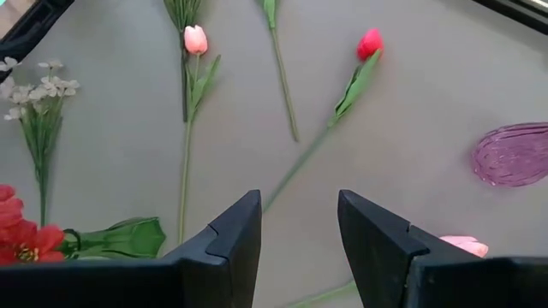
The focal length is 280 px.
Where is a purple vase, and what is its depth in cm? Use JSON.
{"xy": [512, 154], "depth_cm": 28.1}
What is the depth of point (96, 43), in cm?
50.9
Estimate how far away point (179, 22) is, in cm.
46.8
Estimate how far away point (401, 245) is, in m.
0.064
